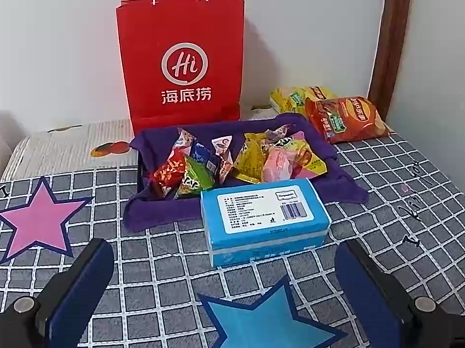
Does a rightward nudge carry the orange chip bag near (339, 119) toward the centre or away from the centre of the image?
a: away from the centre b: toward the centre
a

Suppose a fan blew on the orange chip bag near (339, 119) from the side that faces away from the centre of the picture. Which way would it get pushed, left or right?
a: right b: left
b

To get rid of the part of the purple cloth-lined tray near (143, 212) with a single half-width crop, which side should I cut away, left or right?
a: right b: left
b

